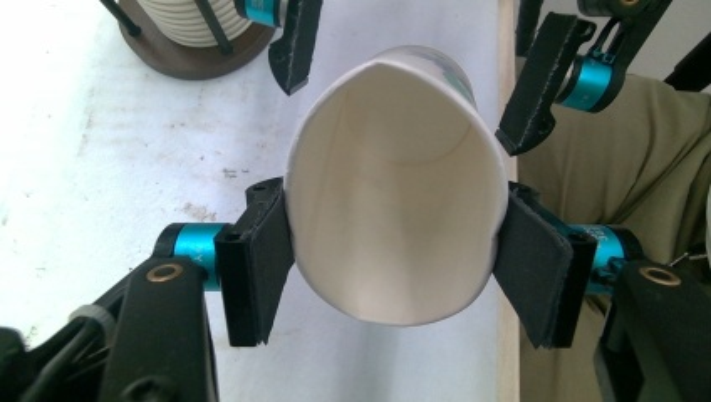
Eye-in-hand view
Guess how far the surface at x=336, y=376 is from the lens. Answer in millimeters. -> 195 mm
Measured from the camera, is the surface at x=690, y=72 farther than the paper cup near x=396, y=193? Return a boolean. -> True
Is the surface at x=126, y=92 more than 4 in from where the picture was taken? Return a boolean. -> True
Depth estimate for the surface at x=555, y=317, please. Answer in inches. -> 2.8 in
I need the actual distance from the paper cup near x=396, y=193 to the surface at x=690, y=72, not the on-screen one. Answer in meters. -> 0.490 m
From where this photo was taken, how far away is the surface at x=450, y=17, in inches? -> 9.8 in
